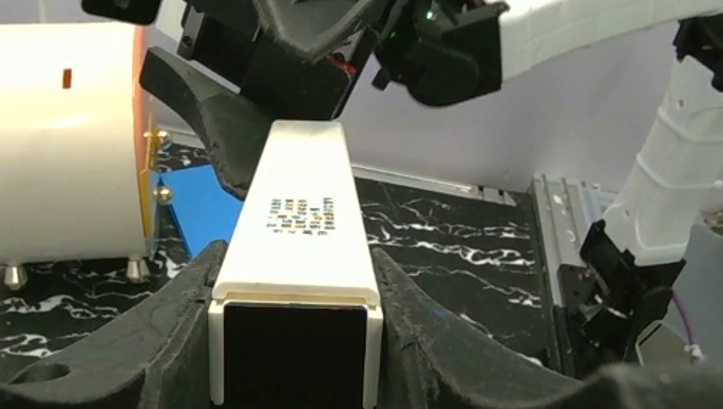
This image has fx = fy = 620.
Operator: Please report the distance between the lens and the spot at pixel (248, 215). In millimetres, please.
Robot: 139 mm.
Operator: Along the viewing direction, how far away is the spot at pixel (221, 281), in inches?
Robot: 4.1 in.
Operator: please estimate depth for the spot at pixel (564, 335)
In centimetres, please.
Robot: 70.9 cm.
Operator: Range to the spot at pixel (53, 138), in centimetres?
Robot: 50.9 cm.
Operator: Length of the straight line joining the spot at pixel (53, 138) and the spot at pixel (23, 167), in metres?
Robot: 0.037 m.
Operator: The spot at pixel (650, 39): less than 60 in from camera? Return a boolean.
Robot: True
